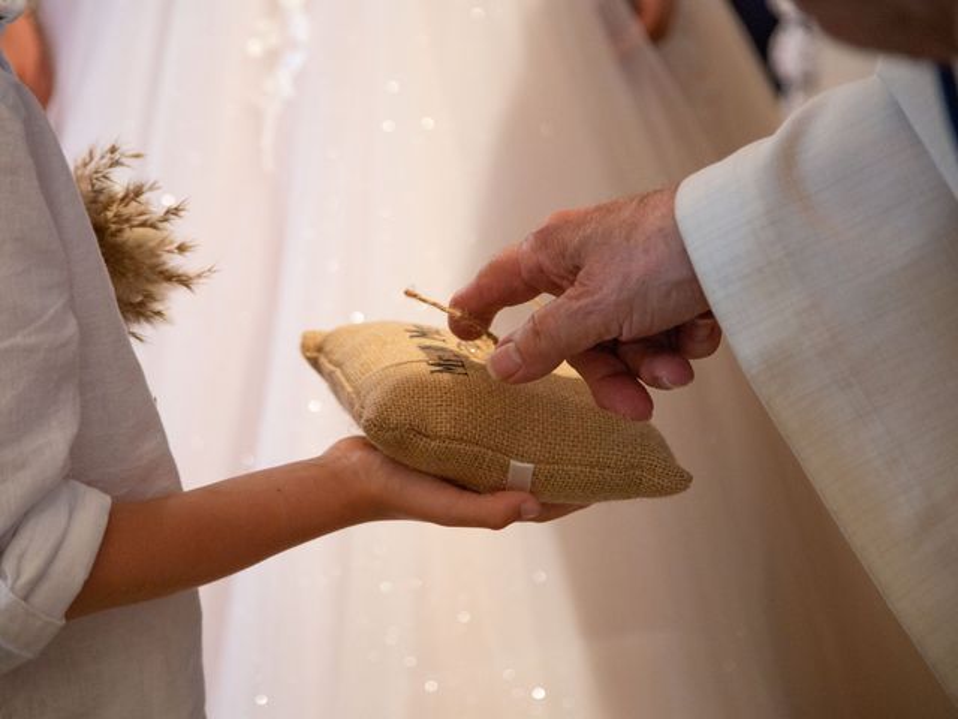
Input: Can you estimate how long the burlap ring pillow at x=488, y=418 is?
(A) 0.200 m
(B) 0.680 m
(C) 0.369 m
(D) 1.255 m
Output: (A) 0.200 m
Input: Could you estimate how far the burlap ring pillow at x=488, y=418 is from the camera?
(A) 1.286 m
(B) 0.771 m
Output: (B) 0.771 m
